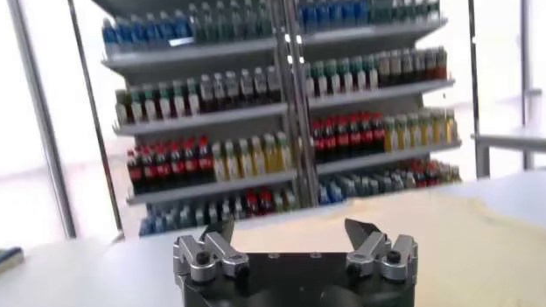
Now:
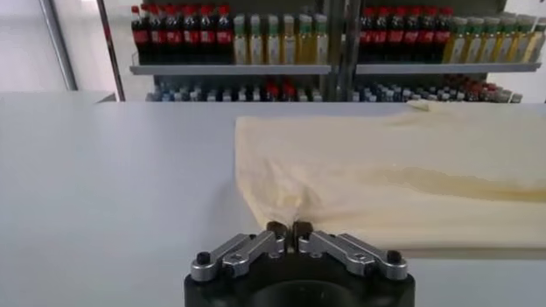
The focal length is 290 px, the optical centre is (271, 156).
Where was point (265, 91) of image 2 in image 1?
[245, 200]
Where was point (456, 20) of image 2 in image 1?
[386, 120]
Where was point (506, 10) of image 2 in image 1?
[425, 105]
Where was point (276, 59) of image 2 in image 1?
[250, 173]
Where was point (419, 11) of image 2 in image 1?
[357, 118]
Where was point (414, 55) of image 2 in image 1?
[362, 151]
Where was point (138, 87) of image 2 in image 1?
[133, 214]
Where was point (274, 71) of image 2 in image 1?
[250, 183]
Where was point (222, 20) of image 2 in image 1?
[202, 150]
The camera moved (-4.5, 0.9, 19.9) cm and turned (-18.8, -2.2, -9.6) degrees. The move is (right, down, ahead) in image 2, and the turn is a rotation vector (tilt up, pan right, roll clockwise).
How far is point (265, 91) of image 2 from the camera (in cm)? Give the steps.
In image 1: (245, 200)
Lens distortion: small
With the camera's turn undone = (245, 200) rotated by (18.8, 2.2, 9.6) degrees = (257, 100)
Disparity in y = 100 - 91 = 9 px, too small to triangulate
Depth by eye ~ 144.6 cm
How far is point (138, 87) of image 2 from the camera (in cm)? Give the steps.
In image 1: (133, 214)
Lens distortion: small
With the camera's turn undone = (133, 214) rotated by (18.8, 2.2, 9.6) degrees = (147, 96)
Disparity in x = 147 - 138 = 9 px, too small to triangulate
Depth by eye ~ 169.1 cm
